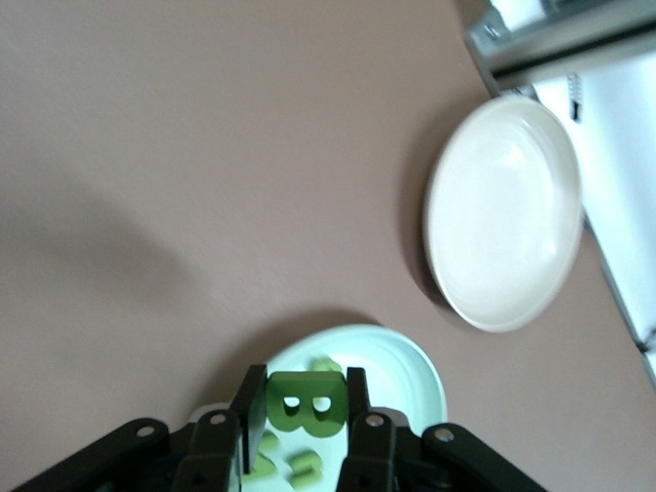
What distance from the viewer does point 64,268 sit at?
20.9 cm

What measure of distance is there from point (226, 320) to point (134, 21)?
0.583 ft

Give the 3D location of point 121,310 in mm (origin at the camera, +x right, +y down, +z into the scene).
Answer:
(-120, 34, 226)

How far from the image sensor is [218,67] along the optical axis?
9.22 inches

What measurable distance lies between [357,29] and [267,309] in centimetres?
20.4

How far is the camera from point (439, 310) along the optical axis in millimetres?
352

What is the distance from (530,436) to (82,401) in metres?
0.446

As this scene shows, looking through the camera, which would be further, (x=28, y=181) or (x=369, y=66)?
(x=369, y=66)

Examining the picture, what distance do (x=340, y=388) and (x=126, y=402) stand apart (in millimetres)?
154

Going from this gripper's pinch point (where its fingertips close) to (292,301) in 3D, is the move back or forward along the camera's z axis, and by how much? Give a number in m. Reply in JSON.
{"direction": "forward", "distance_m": 0.115}

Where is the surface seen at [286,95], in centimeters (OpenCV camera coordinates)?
(-2.9, -10.0, 25.7)

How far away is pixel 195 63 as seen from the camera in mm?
227

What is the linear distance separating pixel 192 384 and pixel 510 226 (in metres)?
0.311

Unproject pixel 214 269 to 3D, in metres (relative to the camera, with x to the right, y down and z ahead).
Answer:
(-0.073, 0.012, 0.249)

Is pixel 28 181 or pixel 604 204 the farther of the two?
pixel 604 204

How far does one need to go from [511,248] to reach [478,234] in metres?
0.051

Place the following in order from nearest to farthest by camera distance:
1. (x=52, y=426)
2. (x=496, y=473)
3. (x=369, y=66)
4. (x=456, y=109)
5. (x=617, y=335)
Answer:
(x=496, y=473) < (x=52, y=426) < (x=369, y=66) < (x=456, y=109) < (x=617, y=335)

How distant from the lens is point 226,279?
25.3 centimetres

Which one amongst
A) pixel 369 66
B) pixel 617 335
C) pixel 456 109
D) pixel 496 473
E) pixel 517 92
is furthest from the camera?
pixel 617 335

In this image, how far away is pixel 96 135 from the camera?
0.683ft

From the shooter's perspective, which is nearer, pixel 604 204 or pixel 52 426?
pixel 52 426

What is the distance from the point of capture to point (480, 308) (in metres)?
0.364

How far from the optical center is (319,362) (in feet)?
0.957

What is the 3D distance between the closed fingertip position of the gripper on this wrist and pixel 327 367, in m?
0.131

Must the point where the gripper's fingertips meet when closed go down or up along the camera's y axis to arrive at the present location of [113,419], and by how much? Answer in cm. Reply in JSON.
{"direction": "down", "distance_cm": 3.7}

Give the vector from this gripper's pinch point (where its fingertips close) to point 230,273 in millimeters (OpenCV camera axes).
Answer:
(-54, -48, 90)

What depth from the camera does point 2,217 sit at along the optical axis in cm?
19.2
